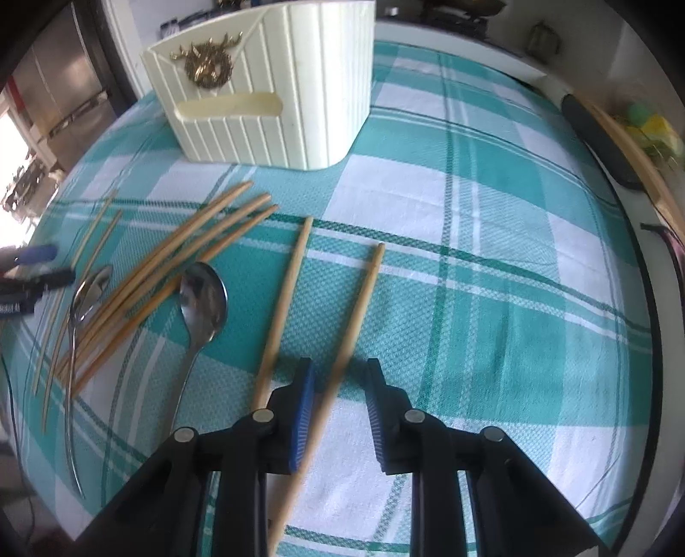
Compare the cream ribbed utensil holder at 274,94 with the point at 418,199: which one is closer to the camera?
The cream ribbed utensil holder at 274,94 is closest.
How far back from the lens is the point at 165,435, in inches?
4.2 inches from the camera.
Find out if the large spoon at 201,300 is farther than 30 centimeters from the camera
No
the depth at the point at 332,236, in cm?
15.5 centimeters from the camera.
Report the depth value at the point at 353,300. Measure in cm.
It's about 13.9 centimeters away.
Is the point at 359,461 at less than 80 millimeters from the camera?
No
